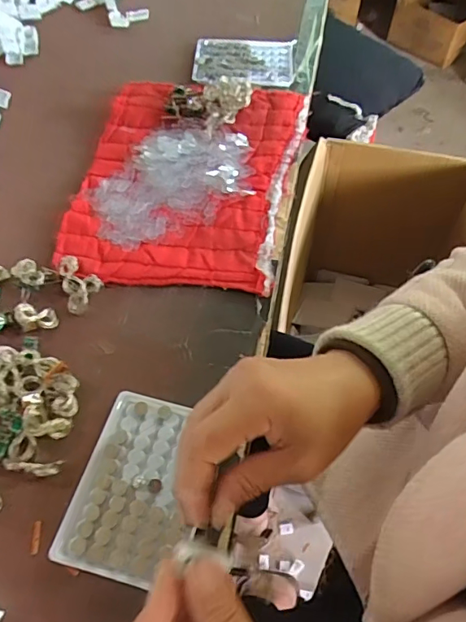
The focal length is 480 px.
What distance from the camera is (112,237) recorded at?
1.621 feet

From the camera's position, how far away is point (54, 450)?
38.6 centimetres

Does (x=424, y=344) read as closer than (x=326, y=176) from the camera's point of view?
Yes

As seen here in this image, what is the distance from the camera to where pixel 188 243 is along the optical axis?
490 millimetres

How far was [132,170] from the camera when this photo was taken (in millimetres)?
544

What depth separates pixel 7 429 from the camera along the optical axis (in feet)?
1.234

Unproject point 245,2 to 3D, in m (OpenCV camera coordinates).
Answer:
(0.021, -0.472, 0.751)

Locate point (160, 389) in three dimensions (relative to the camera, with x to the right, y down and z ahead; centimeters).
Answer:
(-6.0, 6.7, 41.1)

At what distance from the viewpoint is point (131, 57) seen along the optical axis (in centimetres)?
70.8

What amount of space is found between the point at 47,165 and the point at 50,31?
0.915 feet

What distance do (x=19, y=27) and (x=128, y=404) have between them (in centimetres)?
59.1

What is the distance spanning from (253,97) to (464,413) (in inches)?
19.31

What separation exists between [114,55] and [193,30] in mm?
130

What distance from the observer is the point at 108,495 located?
361 mm

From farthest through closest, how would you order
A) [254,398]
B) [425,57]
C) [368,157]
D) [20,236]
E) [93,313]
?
[425,57] > [368,157] > [20,236] > [93,313] > [254,398]

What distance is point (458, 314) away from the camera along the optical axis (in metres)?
0.314

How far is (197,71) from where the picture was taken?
0.649 meters

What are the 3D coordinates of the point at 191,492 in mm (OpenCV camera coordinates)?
(-20, 93, 244)

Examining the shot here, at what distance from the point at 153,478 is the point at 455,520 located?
22.9 centimetres

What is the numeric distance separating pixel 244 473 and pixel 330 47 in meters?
0.950

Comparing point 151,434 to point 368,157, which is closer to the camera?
point 151,434

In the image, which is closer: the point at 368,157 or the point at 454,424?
the point at 454,424

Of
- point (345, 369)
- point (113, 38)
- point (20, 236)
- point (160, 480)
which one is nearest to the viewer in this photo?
point (345, 369)
